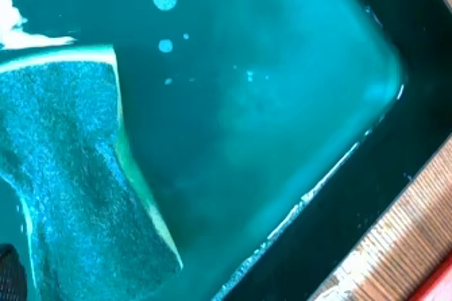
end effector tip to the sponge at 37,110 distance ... 86mm.
